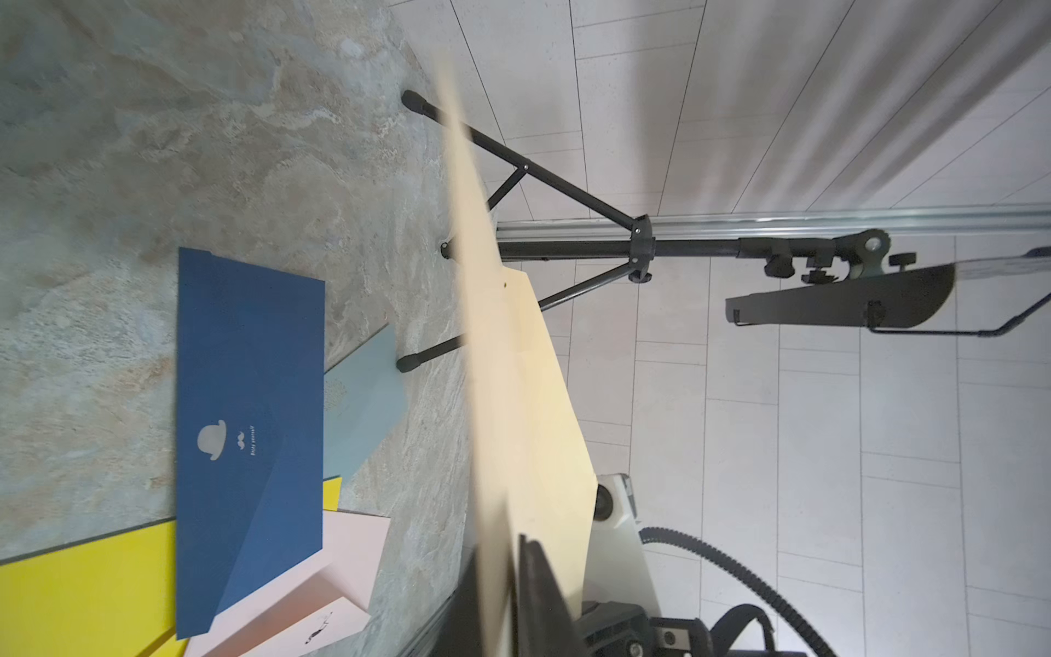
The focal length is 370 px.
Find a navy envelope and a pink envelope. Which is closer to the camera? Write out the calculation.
Navy envelope: pixel (249, 359), depth ~ 26.1 cm
Pink envelope: pixel (334, 576), depth ~ 35.9 cm
Depths: 26.1 < 35.9
Answer: navy envelope
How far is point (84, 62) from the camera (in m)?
0.17
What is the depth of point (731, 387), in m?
0.68
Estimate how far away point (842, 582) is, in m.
0.60
